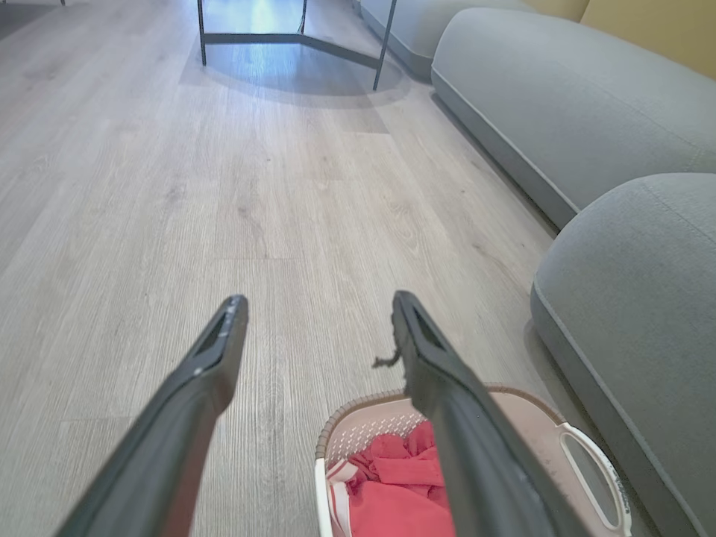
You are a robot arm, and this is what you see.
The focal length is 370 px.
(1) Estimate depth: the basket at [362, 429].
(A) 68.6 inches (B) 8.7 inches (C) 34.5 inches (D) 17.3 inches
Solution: D
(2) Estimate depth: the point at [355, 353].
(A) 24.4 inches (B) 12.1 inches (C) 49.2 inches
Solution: A
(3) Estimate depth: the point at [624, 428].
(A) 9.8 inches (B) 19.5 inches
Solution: B
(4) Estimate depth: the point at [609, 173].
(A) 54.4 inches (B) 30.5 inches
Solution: B
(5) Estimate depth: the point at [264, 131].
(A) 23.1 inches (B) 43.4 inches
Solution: B
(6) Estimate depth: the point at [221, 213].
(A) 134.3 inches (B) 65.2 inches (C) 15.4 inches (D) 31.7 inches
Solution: D
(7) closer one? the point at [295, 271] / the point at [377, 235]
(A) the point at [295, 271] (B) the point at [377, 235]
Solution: A
